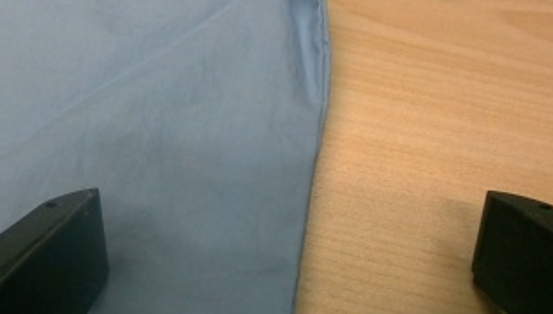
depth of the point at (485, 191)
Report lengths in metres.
about 0.111 m
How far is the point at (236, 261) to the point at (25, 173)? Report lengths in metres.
about 0.067 m
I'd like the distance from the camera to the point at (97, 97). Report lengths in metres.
about 0.121 m
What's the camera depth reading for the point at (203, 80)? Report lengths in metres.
about 0.126 m
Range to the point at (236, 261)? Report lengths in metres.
about 0.097 m
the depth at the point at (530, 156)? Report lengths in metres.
about 0.118 m
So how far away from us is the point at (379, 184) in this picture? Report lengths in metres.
about 0.111 m
